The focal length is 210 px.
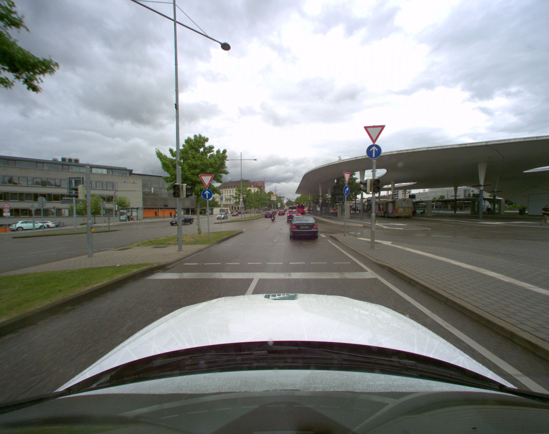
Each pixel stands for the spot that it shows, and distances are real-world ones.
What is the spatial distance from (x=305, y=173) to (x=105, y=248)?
102 feet

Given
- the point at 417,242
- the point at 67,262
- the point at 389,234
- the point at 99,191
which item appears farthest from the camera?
the point at 99,191

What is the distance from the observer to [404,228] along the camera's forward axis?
1623 cm

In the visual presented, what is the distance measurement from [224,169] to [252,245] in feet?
21.8

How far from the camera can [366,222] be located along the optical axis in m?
21.0

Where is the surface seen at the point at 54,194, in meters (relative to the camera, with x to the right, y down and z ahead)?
(-49.44, -4.57, 45.38)

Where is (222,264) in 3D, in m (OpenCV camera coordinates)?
(-1.72, 1.49, 6.34)

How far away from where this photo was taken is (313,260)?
6673 mm

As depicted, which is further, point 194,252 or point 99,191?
point 99,191

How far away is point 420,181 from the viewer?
47.7m

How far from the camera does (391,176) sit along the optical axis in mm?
38364

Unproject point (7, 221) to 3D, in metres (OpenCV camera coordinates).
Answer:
(-54.75, 1.21, 41.60)

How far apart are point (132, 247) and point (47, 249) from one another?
4.53 meters

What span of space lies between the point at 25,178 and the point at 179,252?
60.4 metres

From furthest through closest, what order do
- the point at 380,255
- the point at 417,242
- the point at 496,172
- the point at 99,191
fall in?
1. the point at 99,191
2. the point at 496,172
3. the point at 417,242
4. the point at 380,255

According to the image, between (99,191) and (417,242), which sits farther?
(99,191)

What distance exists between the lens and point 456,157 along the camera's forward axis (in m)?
22.8

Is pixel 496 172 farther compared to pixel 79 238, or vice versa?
pixel 496 172

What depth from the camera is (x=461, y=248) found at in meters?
8.06

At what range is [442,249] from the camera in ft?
23.6

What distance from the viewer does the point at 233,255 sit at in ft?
25.1

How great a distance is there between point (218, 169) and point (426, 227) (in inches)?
656

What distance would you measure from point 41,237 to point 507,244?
30.1 meters
